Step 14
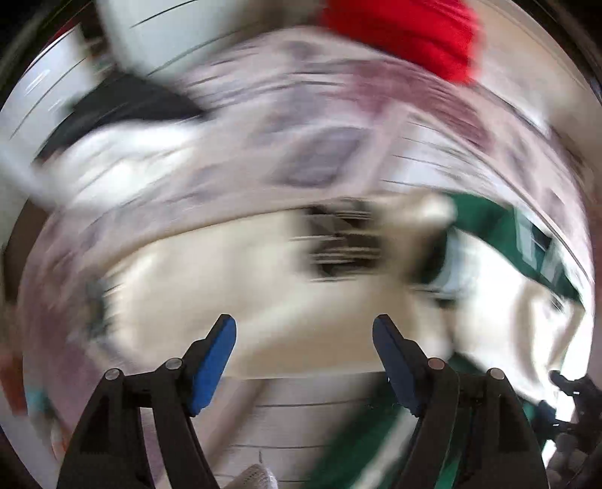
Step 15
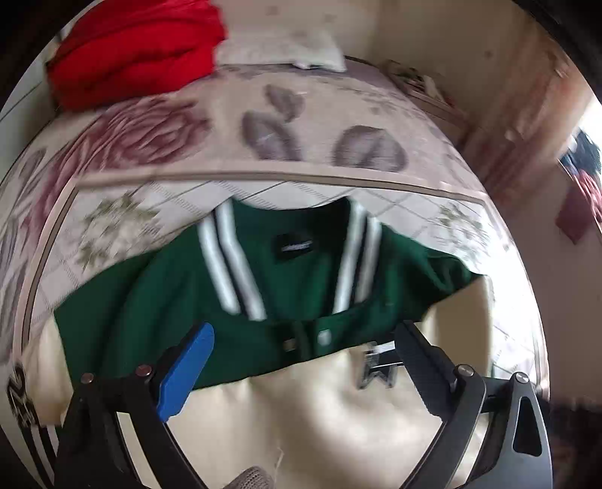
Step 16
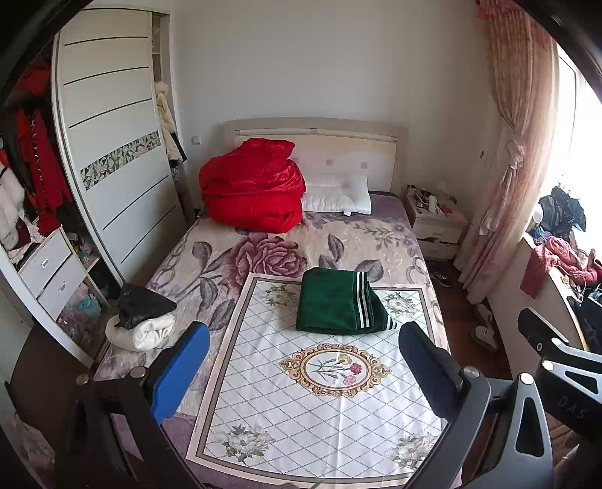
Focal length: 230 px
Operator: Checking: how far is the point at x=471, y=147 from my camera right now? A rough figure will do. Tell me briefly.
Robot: Depth: 144 centimeters.
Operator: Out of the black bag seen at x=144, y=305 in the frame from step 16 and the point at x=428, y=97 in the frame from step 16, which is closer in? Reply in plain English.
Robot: the black bag seen at x=144, y=305 in the frame from step 16
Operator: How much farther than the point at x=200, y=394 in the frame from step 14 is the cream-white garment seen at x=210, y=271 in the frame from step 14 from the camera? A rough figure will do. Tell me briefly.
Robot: Around 19 centimeters, I think.
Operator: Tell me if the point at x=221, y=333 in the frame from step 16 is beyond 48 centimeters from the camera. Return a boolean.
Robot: true
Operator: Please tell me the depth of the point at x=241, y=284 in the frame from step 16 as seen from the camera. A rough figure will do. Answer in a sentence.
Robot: That's 100 centimeters.
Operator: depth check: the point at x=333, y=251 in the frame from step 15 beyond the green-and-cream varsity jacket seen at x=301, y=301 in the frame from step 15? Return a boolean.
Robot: true
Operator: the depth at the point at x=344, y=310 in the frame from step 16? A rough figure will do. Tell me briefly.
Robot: Close to 81 centimeters.
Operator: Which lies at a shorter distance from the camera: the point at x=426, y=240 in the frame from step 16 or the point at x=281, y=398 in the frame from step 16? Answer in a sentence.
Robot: It looks like the point at x=281, y=398 in the frame from step 16 is nearer.
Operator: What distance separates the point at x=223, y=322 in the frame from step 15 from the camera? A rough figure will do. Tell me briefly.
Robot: Depth: 20 centimeters.
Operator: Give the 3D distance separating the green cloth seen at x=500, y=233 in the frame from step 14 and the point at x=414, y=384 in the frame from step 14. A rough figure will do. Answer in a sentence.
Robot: My estimate is 36 centimeters.
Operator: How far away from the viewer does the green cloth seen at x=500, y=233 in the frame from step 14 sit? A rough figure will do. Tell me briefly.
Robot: Maybe 28 centimeters.
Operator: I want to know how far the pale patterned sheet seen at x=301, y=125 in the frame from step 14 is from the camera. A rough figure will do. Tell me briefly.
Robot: Roughly 34 centimeters from the viewpoint.
